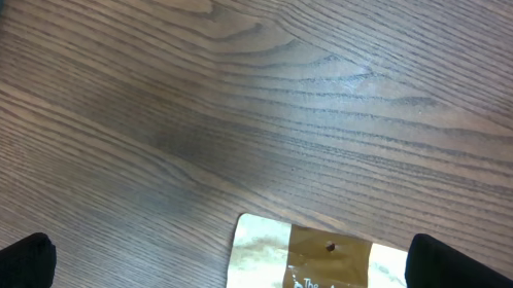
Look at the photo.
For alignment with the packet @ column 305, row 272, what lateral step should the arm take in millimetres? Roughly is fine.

Maybe 68 millimetres to the right.

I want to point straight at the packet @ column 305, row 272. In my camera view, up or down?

Move the hand down.

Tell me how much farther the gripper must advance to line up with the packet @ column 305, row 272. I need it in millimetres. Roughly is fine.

Around 132 millimetres to go.

